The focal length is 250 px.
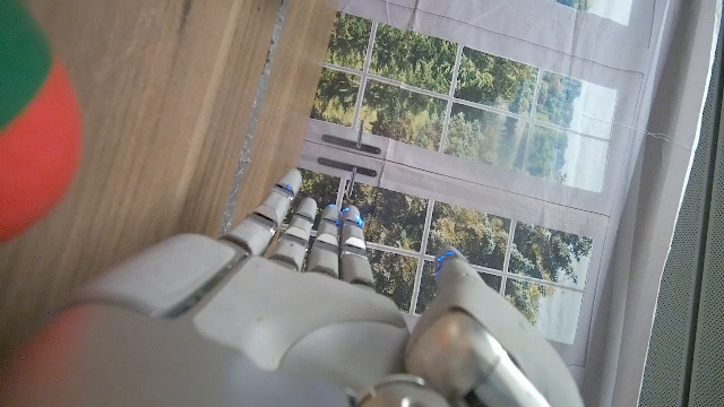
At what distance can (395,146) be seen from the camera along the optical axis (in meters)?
0.548

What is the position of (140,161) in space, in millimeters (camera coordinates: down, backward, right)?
(-25, -135, -120)

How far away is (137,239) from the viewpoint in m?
0.145

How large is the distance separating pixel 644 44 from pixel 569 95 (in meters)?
0.225

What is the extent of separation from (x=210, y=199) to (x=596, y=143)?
785mm

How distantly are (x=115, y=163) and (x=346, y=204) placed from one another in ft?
1.378

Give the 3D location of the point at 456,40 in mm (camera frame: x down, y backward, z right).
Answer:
(-357, -567, 203)

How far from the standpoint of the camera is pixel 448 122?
1.848 feet

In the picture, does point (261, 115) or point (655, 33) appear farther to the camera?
point (655, 33)

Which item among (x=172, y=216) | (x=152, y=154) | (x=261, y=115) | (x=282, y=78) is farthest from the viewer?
(x=282, y=78)

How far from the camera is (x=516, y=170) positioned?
57.7 cm

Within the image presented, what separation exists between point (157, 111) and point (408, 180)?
46.1 cm

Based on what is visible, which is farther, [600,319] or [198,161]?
[600,319]

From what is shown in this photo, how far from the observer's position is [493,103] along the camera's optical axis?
0.573 metres

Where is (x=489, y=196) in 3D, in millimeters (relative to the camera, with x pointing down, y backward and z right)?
(-34, -570, 277)

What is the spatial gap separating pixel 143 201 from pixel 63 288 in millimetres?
49

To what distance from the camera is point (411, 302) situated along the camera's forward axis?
545mm

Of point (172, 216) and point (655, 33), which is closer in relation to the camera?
point (172, 216)

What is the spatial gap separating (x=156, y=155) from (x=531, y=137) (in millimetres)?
674

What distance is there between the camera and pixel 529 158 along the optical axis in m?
0.580

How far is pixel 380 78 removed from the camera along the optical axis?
1.804ft

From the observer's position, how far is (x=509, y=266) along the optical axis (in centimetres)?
57.5

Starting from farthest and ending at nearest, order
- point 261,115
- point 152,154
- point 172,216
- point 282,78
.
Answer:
point 282,78 → point 261,115 → point 172,216 → point 152,154
